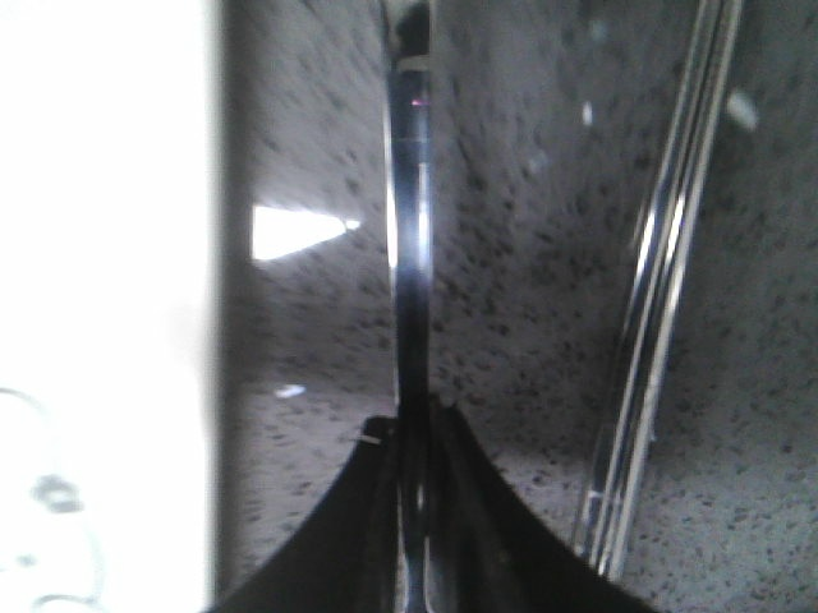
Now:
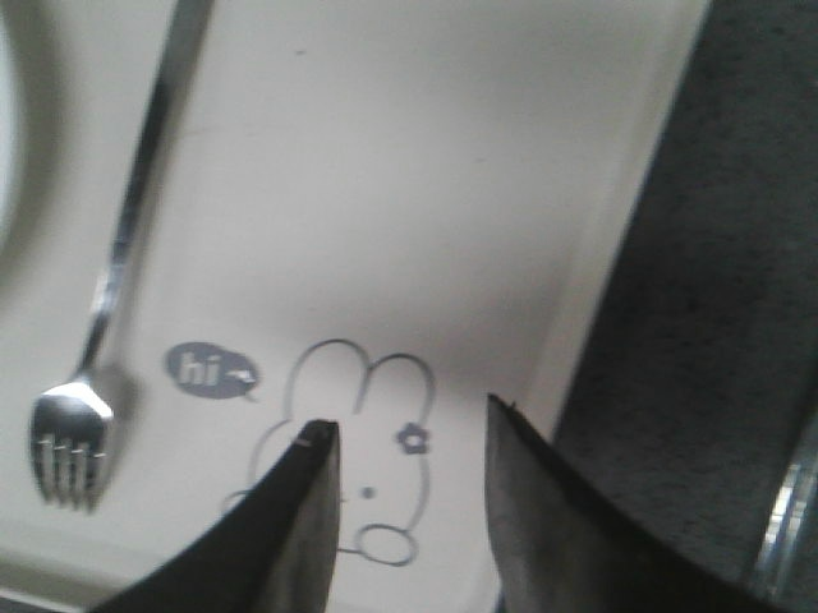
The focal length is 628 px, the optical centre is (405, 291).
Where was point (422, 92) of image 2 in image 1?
out of view
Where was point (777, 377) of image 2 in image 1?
[543, 367]
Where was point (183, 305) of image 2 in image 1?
out of view
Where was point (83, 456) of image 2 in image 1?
out of view
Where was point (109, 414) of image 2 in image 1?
out of view
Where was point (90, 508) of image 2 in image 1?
out of view
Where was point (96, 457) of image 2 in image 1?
out of view
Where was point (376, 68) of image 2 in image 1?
out of view
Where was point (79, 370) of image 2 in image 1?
out of view
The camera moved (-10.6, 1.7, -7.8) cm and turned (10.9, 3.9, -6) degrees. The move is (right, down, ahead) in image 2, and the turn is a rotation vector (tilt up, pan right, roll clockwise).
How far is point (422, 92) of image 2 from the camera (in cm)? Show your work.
Same point in image 1: out of view, so can't triangulate
Depth ~ 20.2 cm
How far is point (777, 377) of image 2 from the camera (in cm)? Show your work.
Same point in image 1: (543, 367)
Lens distortion: small
With the camera's turn undone = (543, 367) rotated by (-10.9, -3.9, 6) degrees = (489, 503)
Disparity in x = 489 - 777 = -288 px
Pixels from centre = 489 - 405 = 84 px
Depth = (focal length * move right - pixels from centre * move ahead) / disparity = (628 * (-10.6) - 84 * (-7.8)) / (-288) = (-6656.8 - (-655.2)) / (-288) = -6001.6 / (-288) = 20.8 cm
